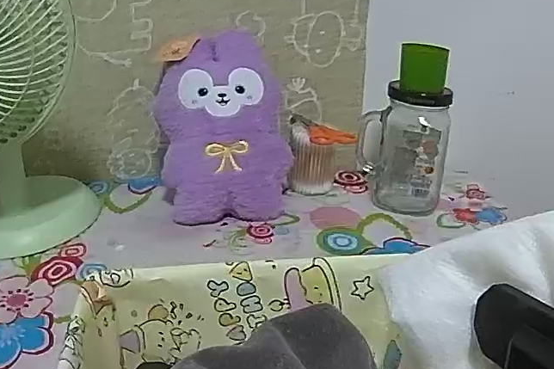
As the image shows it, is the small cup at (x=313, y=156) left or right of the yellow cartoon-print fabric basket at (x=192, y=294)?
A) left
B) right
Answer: B
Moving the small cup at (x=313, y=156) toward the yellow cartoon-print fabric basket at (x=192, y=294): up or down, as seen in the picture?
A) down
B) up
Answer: A
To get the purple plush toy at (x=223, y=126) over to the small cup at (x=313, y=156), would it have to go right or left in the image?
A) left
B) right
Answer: B
